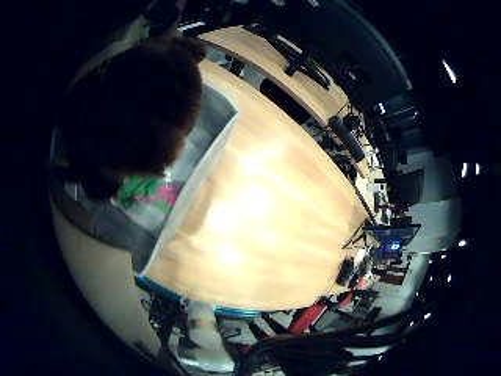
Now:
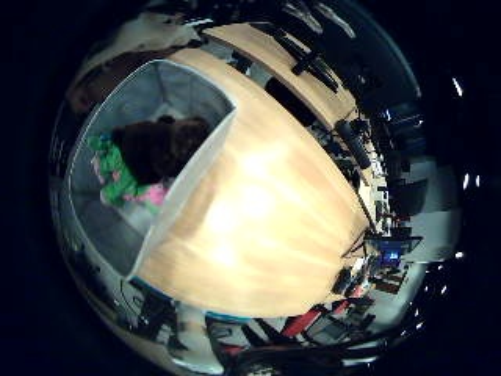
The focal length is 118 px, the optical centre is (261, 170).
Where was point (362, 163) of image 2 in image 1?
[356, 156]
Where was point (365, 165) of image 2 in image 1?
[359, 157]
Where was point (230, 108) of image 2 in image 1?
[233, 113]
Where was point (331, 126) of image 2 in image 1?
[324, 122]
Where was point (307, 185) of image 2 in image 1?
[305, 180]
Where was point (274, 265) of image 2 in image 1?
[279, 258]
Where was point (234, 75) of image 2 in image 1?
[229, 78]
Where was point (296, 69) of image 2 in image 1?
[290, 70]
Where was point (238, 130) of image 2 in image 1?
[237, 131]
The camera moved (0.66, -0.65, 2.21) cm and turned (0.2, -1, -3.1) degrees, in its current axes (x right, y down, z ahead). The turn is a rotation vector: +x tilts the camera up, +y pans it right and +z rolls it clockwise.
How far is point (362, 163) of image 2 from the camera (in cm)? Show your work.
In image 1: (356, 156)
Lens distortion: too large to triangulate
Estimated depth ≈ 47.4 cm
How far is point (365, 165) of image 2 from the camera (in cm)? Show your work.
In image 1: (359, 157)
Lens distortion: too large to triangulate
Estimated depth ≈ 47.5 cm
